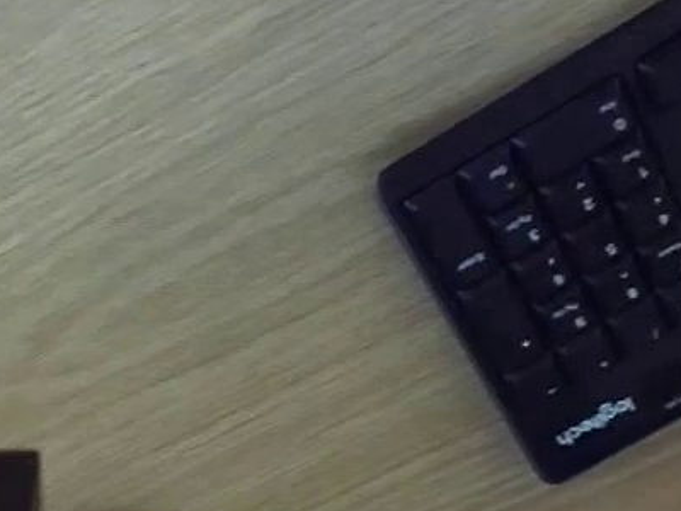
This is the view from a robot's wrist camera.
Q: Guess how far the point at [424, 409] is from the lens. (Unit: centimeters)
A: Depth: 47.1 centimetres.
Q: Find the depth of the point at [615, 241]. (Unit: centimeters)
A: Around 43.2 centimetres.
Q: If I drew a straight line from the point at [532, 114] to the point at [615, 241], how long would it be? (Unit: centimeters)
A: That's roughly 5.3 centimetres.
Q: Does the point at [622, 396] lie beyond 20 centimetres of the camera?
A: Yes
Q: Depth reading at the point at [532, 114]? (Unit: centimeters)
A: I'd estimate 41.3 centimetres.
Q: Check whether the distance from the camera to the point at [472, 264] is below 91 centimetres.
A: Yes
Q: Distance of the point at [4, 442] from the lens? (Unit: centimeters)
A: 43.2 centimetres or so.
